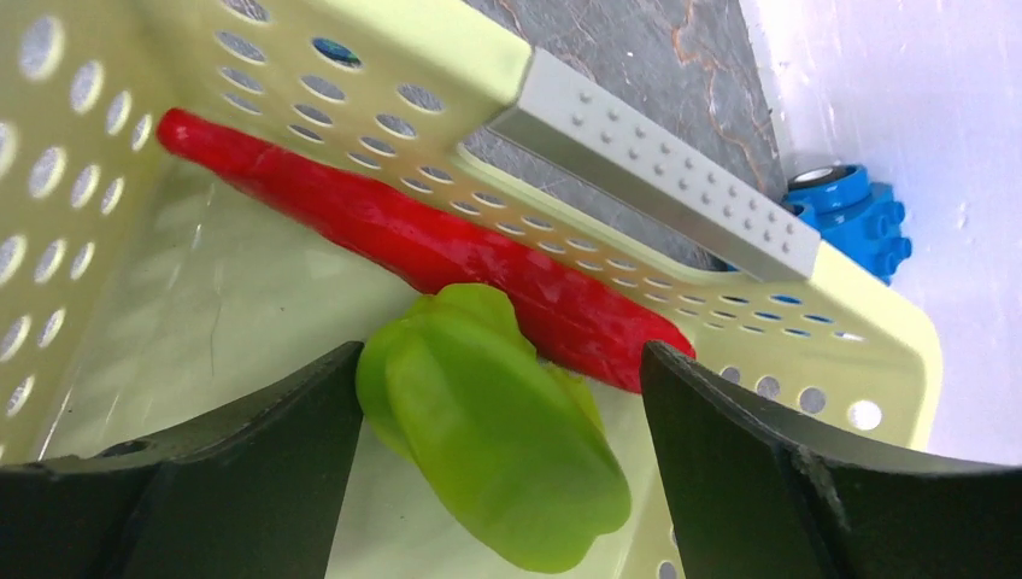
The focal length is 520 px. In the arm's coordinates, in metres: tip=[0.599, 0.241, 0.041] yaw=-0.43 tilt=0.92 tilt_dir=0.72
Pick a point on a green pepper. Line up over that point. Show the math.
Green pepper: at (494, 446)
Spot straight below the gripper: (502, 349)
Gap right in the picture ≈ -0.015 m
Gap up in the picture ≈ -0.017 m
Picture right, in the arm's axes = (cos(yaw), sin(yaw)) = (cos(-0.43), sin(-0.43)) = (0.909, -0.417)
Picture up, in the arm's axes = (-sin(yaw), cos(yaw)) = (0.417, 0.909)
Move = gap right × picture right + gap up × picture up = -0.015 × (0.909, -0.417) + (-0.017) × (0.417, 0.909) = (-0.021, -0.009) m
Target = tip + move = (0.599, 0.241) + (-0.021, -0.009) = (0.578, 0.232) m
Length of the move = √((-0.021)² + (-0.009)²) = 0.023 m
Lined up before the move (within 0.02 m)? 0.023 ≥ 0.02, so no
